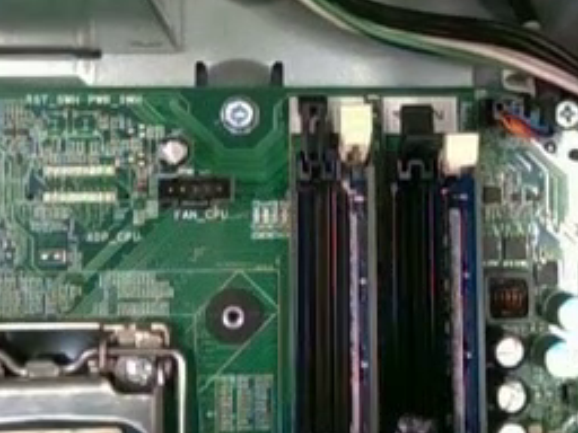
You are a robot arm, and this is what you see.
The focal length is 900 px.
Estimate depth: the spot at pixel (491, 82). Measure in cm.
19.7 cm

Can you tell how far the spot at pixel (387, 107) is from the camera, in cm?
19.6 cm

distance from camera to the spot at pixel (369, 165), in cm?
18.6 cm

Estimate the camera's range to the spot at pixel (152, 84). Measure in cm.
20.0 cm

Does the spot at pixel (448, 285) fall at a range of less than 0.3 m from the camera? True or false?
true

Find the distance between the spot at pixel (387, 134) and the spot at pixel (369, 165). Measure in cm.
1.0 cm

